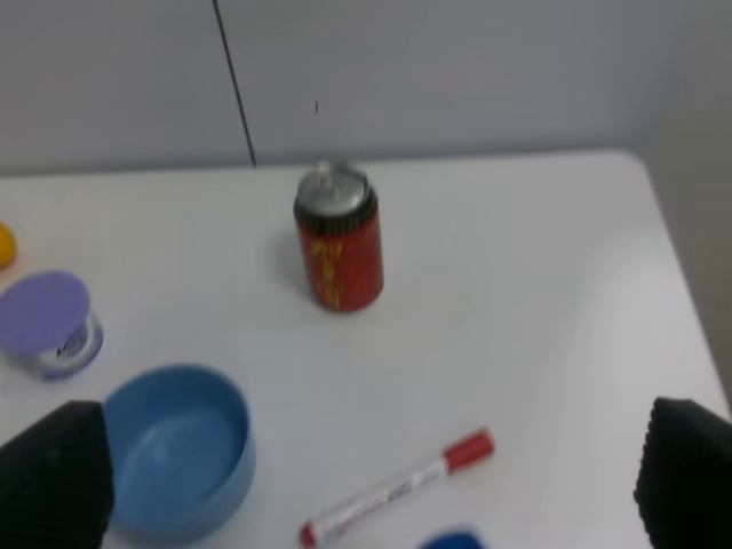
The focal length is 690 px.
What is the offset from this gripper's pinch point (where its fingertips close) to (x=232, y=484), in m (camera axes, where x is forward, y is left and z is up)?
(0.313, 0.086, -0.098)

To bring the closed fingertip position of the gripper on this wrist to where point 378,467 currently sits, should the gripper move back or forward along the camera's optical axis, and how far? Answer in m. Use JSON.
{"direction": "forward", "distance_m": 0.358}

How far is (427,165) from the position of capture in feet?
2.268

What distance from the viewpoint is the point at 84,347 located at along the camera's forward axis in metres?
0.538

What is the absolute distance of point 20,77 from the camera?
0.647 meters

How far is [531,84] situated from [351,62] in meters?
0.168

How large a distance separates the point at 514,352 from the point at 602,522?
0.138 m

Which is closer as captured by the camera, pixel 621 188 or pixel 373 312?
pixel 373 312

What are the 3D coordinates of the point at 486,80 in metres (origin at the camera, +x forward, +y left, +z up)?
(0.642, -0.114, 0.184)

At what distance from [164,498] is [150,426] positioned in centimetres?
5.5

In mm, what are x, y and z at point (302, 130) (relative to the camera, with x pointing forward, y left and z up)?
(690, 61, 148)

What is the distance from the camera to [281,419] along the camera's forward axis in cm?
50.8

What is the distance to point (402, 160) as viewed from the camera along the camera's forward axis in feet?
2.346

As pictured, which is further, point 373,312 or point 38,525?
point 373,312

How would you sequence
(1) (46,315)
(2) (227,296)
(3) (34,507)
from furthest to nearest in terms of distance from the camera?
(2) (227,296) > (1) (46,315) > (3) (34,507)

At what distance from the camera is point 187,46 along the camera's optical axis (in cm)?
62.0

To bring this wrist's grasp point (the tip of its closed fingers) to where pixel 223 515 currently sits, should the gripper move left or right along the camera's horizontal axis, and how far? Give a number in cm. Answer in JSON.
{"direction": "left", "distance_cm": 9.5}

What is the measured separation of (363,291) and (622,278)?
0.218 m

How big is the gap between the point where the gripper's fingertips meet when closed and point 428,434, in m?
0.384

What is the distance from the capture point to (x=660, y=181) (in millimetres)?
736

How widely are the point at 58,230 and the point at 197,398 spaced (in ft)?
0.882

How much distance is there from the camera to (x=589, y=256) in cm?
59.7

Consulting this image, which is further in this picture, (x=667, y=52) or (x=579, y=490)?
(x=667, y=52)

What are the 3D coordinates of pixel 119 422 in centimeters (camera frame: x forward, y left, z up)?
(47.8, 16.8, -9.9)

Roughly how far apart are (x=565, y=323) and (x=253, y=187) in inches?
12.91

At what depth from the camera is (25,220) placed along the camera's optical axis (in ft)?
2.211

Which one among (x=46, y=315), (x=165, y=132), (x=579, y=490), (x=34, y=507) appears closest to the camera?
(x=34, y=507)
